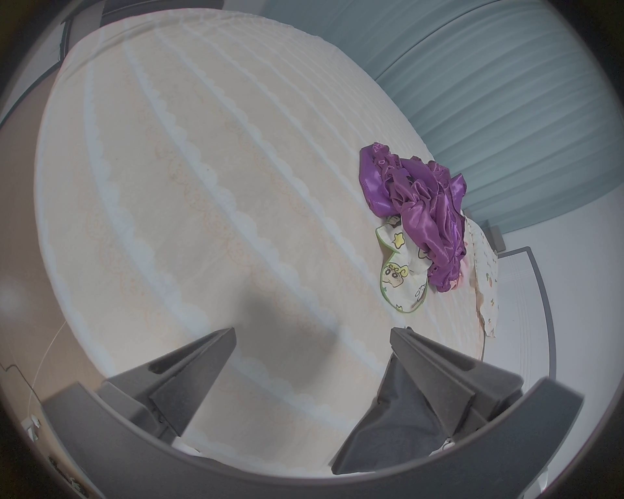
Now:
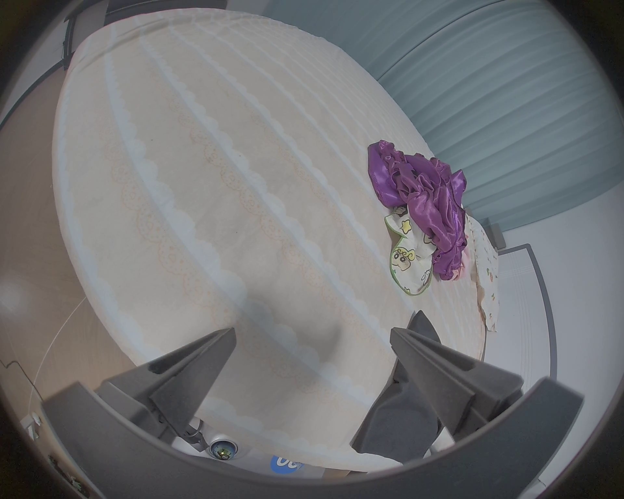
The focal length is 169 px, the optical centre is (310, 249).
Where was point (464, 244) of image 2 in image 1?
[463, 253]
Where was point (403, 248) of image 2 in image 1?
[395, 264]
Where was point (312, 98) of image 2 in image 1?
[299, 98]
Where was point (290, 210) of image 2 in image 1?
[262, 230]
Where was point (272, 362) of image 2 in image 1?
[241, 394]
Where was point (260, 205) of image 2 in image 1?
[226, 227]
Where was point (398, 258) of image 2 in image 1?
[389, 274]
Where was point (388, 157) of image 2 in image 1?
[382, 161]
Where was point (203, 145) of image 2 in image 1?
[168, 160]
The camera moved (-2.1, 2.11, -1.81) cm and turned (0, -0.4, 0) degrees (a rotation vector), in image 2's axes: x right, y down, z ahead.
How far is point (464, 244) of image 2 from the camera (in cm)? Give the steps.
Same point in image 1: (463, 253)
Lens distortion: too large to triangulate
Estimated depth ≈ 31.5 cm
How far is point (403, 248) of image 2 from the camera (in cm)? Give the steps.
Same point in image 1: (395, 264)
Lens distortion: too large to triangulate
Estimated depth ≈ 22.7 cm
